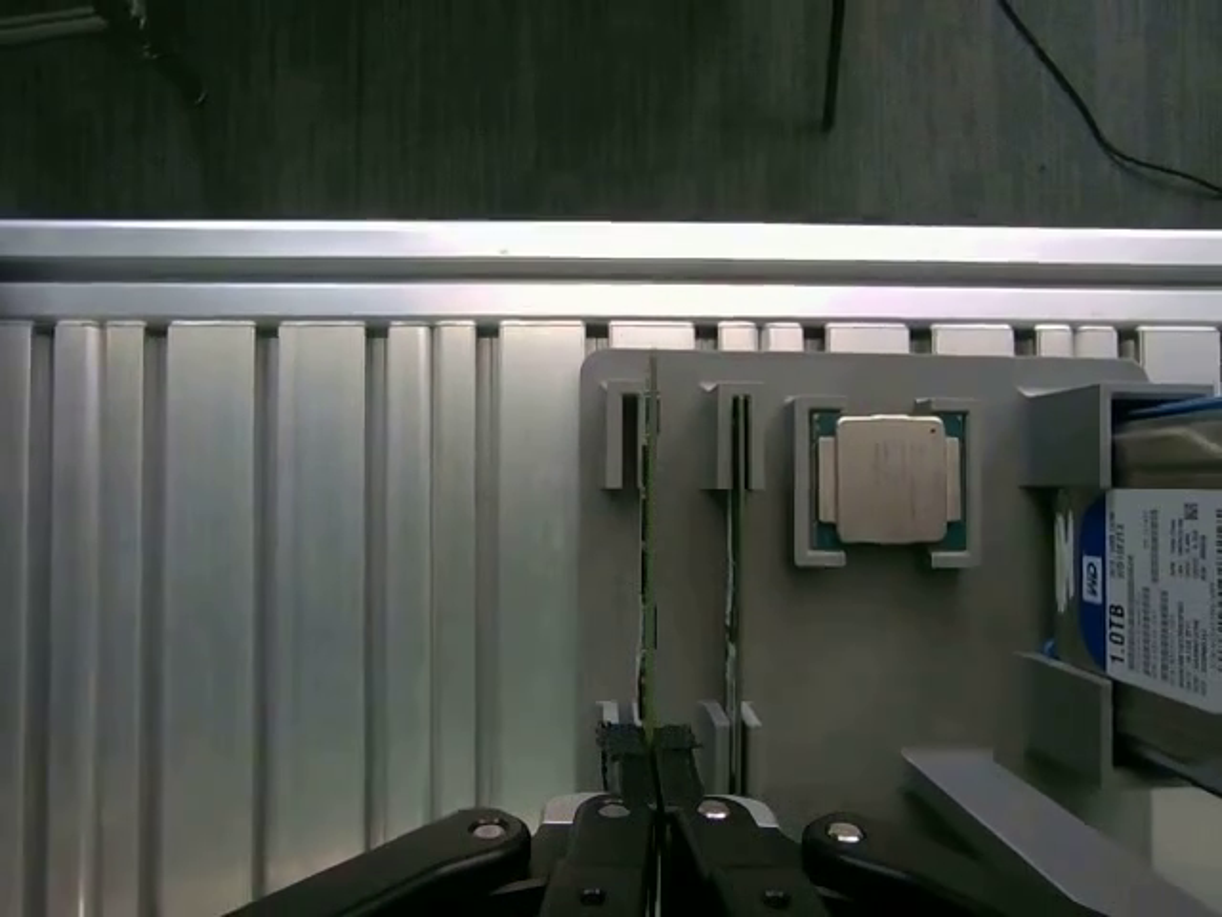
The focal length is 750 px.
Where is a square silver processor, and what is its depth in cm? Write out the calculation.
Location: (892, 501)
Edges: (892, 417), (892, 543)
Size in the image = 543 - 417 = 126 px
True size: about 4.3 cm
Distance = focal length * true size / size in the image = 750 * 4.3 / 126 = 25.6 cm
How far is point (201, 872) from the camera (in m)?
0.262
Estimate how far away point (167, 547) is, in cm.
26.6
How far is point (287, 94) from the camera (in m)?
1.105
